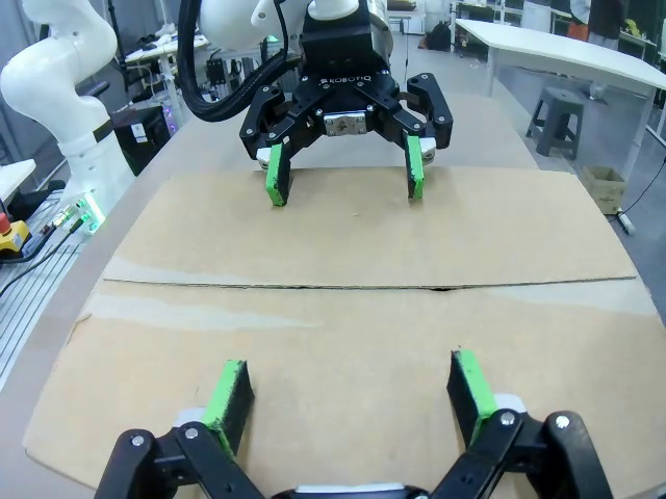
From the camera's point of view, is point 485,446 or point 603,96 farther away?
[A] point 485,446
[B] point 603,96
B
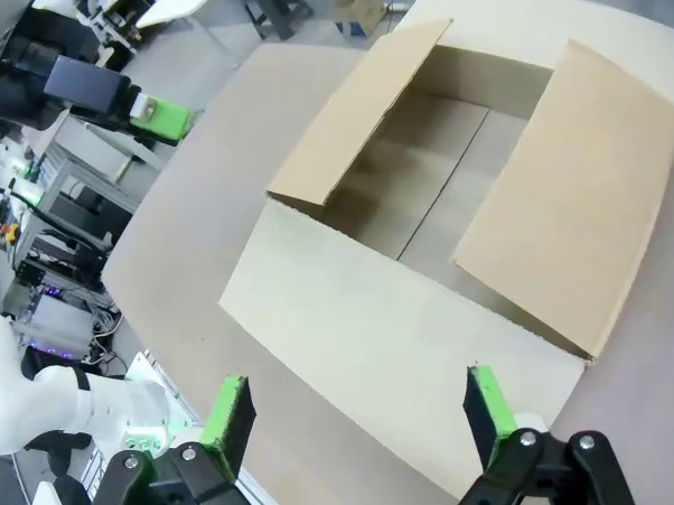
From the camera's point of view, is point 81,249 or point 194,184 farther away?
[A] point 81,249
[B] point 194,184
A
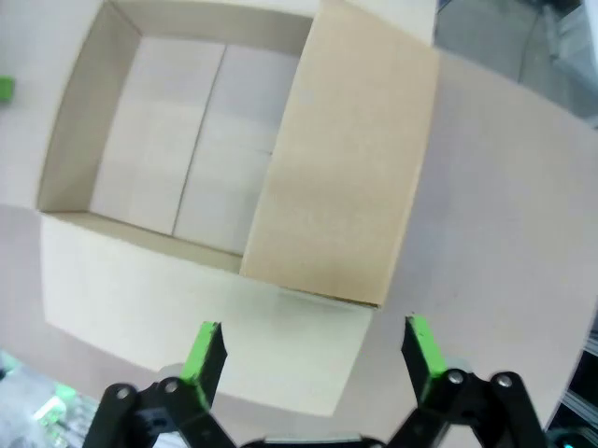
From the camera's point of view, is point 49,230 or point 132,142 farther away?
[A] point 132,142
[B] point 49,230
A
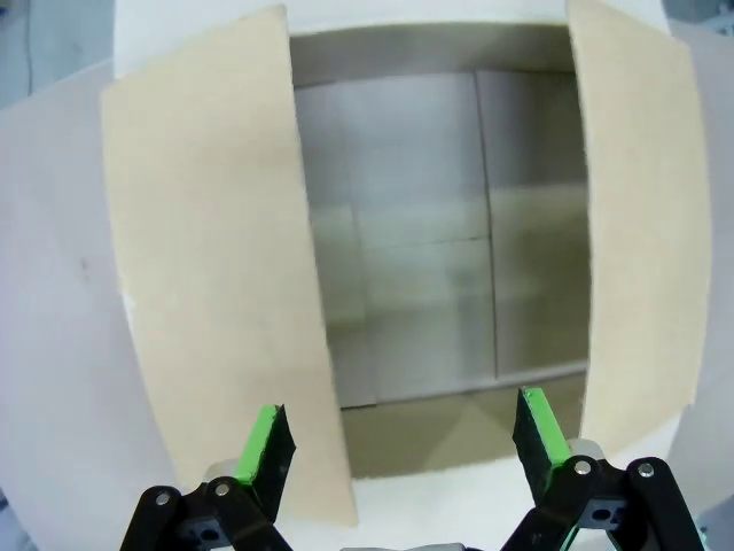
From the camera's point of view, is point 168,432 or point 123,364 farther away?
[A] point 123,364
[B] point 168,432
A
